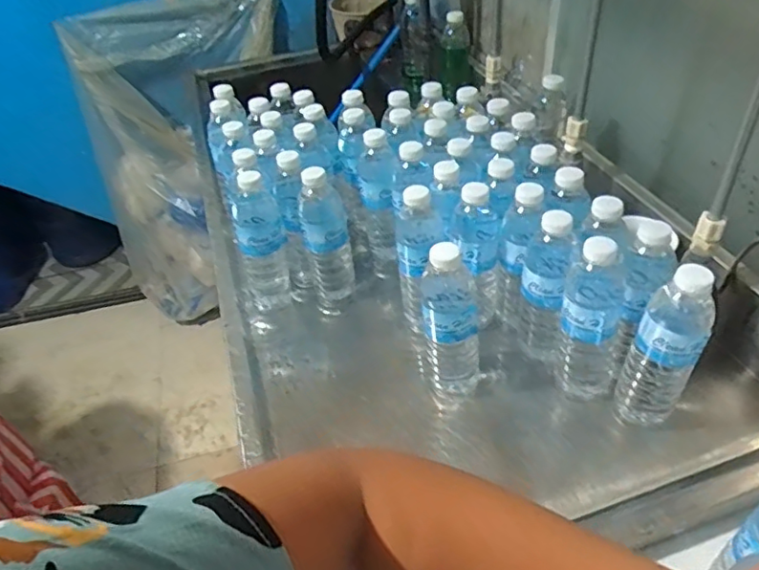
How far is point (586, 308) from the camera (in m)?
0.60
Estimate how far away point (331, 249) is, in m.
0.77
